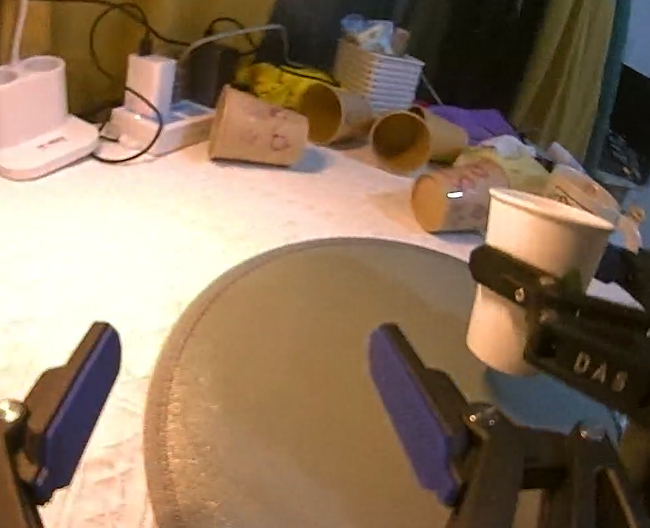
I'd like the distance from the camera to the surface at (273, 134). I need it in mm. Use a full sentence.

The surface at (273, 134) is at a depth of 358 mm.

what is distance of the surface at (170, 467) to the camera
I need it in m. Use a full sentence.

Looking through the camera, the surface at (170, 467) is about 0.142 m away.

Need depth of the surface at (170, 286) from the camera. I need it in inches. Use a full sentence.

The surface at (170, 286) sits 8.9 in from the camera.

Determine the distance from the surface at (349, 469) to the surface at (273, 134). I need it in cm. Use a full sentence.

distance from the surface at (349, 469) to the surface at (273, 134) is roughly 28.8 cm

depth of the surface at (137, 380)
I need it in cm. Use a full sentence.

Measured from the camera, the surface at (137, 380) is 17.1 cm away.

